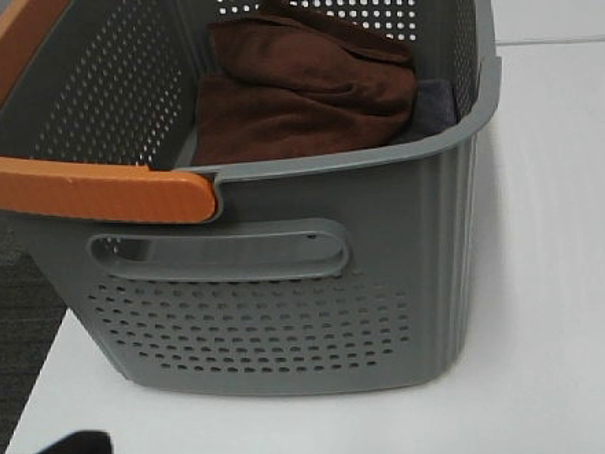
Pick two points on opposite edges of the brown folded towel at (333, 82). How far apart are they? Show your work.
Real size ≈ 18.7 cm
Endpoints: (200, 82), (417, 82)
Size in the image = 417 − 200 = 217 px
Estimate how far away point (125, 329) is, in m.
0.376
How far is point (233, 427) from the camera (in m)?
0.422
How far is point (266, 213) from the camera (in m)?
0.291
